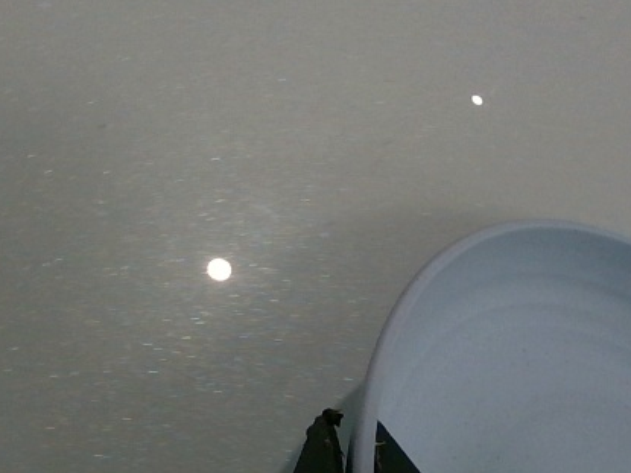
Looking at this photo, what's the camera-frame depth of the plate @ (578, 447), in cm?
14.5 centimeters.
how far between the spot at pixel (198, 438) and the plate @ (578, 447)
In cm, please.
9.0 centimeters.
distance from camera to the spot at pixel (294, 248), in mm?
164 millimeters.
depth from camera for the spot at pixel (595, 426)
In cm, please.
15.2 centimeters.
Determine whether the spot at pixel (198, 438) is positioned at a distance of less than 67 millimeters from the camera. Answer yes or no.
No.
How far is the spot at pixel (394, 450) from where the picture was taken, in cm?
8.4 centimeters.
